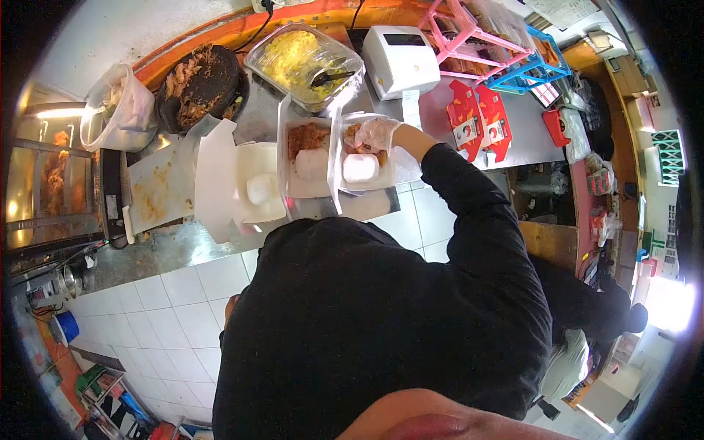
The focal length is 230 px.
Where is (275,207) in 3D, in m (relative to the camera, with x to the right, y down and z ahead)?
(-0.189, -0.045, 0.553)

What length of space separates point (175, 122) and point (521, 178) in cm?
201.1

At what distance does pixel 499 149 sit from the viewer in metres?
0.61

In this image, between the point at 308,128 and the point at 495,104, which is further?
the point at 495,104

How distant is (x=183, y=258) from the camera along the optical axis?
0.53 m

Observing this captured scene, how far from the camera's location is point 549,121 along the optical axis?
76.4cm

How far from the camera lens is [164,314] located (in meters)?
1.31

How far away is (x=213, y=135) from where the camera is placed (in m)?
0.39

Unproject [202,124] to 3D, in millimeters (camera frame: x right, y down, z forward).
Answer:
(-383, -263, 454)

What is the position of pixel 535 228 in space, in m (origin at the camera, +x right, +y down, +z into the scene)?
(1.277, 0.023, 1.158)

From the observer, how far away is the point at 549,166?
1103 mm

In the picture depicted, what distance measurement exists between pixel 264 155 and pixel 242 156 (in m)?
0.06

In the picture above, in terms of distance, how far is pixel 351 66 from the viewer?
1.574 feet

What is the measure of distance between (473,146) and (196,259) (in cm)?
88.3

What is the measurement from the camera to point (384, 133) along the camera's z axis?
1.420 feet

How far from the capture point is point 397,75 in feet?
1.66

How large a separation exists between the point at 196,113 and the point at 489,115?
3.038ft

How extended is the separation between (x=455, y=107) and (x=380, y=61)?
304mm

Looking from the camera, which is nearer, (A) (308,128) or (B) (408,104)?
(A) (308,128)

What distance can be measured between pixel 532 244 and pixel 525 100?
0.95 m
